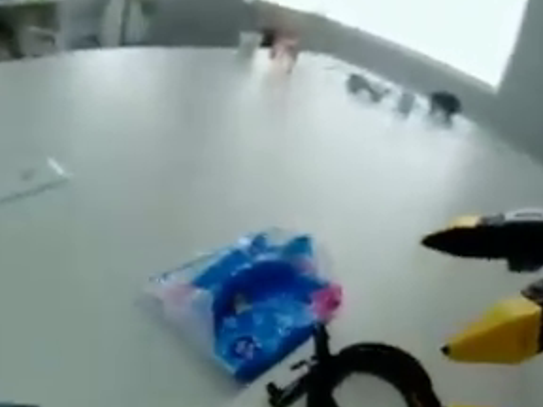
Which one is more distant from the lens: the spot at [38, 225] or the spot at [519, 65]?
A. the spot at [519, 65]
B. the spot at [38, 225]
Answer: A
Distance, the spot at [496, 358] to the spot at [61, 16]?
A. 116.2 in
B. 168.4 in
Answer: A
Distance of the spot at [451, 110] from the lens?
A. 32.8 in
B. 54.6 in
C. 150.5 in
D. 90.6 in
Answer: B
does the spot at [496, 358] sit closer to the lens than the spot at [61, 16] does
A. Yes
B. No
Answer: A
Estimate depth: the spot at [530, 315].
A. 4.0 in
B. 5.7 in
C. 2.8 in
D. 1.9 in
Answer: B
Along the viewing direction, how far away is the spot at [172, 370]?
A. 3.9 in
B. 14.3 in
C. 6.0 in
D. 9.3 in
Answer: D
